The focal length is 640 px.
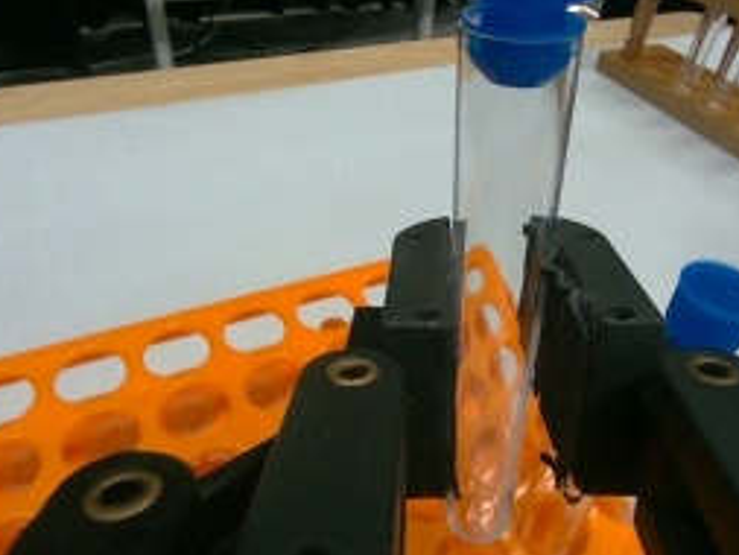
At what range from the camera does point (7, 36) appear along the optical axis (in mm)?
1611

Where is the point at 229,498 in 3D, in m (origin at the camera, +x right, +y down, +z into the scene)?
(-0.015, 0.023, 0.070)

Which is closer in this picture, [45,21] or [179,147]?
[179,147]

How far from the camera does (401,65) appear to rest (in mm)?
519

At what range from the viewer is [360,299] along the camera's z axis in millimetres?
206

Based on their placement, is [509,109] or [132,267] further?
[132,267]

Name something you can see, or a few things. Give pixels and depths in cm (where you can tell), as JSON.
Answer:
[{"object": "clear test tube", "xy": [512, 194]}, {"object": "orange rack", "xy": [36, 413], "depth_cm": 17.1}]

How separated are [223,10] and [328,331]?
216.6cm

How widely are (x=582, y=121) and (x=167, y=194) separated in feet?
0.878

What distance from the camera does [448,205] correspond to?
33.5cm

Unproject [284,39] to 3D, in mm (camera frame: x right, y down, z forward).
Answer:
(-272, -780, 2084)

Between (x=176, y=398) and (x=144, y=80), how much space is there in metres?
0.360

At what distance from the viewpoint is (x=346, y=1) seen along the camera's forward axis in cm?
225.5

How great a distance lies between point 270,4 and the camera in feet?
7.089

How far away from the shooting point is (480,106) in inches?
2.51

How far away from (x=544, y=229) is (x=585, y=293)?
1.1 cm

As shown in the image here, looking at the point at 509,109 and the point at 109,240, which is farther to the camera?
the point at 109,240

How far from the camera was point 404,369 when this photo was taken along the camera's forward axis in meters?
0.080
